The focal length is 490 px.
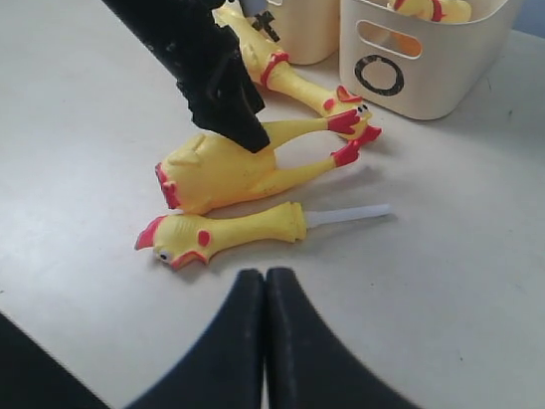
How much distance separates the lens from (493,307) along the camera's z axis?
0.455 m

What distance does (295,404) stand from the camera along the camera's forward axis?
67 millimetres

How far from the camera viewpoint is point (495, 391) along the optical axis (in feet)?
1.354

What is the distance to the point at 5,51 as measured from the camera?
28.75 inches

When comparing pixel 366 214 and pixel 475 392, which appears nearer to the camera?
pixel 475 392

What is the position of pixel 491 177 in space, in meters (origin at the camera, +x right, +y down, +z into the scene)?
(0.241, -0.030, 0.546)

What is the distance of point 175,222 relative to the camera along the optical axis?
19.18 inches

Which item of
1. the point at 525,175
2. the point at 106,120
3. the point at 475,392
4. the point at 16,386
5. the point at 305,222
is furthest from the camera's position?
the point at 16,386

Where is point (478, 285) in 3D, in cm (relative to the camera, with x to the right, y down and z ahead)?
(19.2, 7.4, 46.9)

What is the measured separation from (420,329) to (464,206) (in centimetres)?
15.2

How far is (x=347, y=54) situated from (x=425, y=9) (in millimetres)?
151

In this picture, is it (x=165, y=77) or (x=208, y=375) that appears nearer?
(x=208, y=375)

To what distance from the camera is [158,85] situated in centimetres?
66.6

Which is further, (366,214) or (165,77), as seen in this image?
(165,77)

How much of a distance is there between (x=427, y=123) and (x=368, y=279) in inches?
9.11

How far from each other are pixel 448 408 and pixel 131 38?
64.0 cm

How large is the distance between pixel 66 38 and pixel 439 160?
0.578m

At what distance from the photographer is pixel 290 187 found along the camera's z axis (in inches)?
20.98

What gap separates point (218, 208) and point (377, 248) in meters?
0.172

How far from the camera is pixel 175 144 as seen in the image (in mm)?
596

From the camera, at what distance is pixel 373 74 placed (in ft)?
1.910

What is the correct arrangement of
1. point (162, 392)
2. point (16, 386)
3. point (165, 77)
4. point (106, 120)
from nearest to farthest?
point (162, 392), point (106, 120), point (165, 77), point (16, 386)

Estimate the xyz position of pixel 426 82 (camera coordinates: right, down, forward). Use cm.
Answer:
(17.2, -13.7, 54.6)
